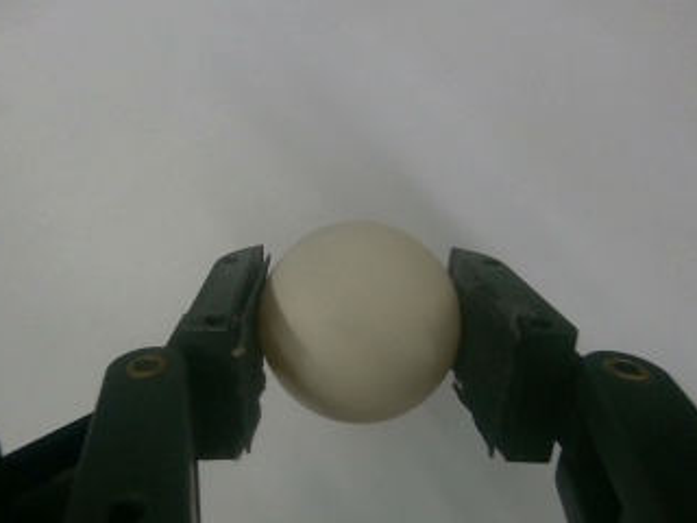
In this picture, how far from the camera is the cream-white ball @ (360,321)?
84mm
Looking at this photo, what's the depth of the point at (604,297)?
237mm
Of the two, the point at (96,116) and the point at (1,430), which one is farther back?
the point at (96,116)
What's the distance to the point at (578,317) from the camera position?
233mm
